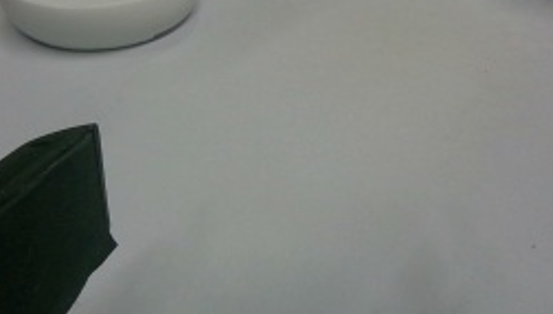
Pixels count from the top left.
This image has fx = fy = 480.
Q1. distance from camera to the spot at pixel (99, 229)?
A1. It's 3.5 inches away.

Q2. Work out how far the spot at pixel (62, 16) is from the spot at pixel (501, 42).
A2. Roughly 10.3 inches in a straight line.

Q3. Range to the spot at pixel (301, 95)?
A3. Its depth is about 9.7 inches.

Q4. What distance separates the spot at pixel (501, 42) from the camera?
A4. Close to 11.4 inches.

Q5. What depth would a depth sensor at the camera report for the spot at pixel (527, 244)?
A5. It's 7.2 inches away.

